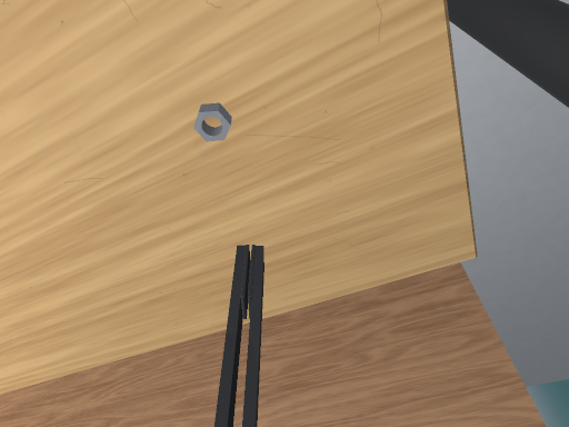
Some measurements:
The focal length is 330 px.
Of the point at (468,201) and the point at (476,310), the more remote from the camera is the point at (476,310).
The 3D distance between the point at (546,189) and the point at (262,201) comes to 173.4 cm.
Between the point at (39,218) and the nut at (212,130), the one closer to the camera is the nut at (212,130).
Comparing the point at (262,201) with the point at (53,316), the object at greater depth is the point at (53,316).
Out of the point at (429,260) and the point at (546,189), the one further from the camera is the point at (546,189).
